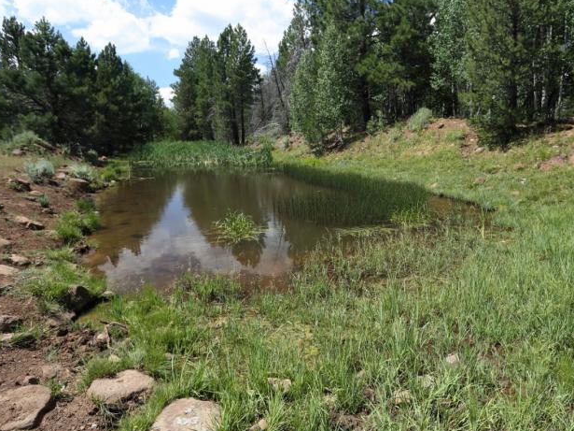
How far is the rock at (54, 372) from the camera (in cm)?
414.5
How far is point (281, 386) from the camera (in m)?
3.76
